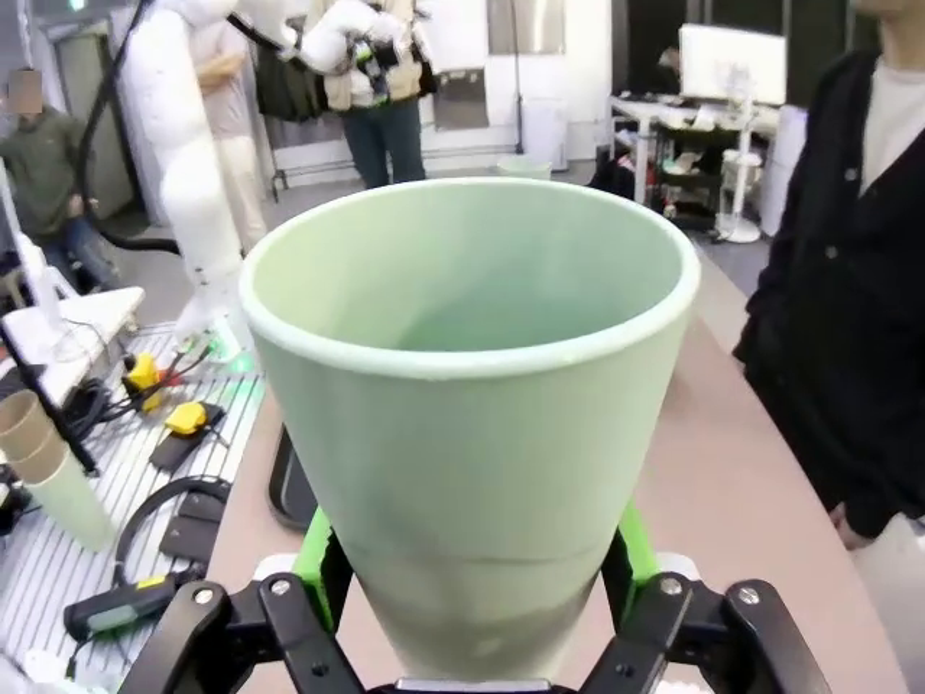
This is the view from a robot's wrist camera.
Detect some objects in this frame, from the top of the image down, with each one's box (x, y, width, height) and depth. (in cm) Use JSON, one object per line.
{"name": "white monitor", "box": [679, 25, 109, 81], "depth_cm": 237.3}
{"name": "black jacket", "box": [736, 53, 189, 483], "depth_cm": 54.4}
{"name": "white desk", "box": [610, 97, 169, 108], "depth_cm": 275.6}
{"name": "white desk", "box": [0, 288, 145, 118], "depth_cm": 105.0}
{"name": "yellow and black tool", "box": [121, 353, 42, 59], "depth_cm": 81.6}
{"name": "brown paper cup", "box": [0, 390, 53, 71], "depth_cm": 46.7}
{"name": "yellow and black tool", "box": [150, 402, 75, 72], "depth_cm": 76.9}
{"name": "black tray", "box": [267, 427, 51, 105], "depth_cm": 48.7}
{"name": "brown paper cup", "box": [9, 427, 59, 57], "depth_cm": 49.7}

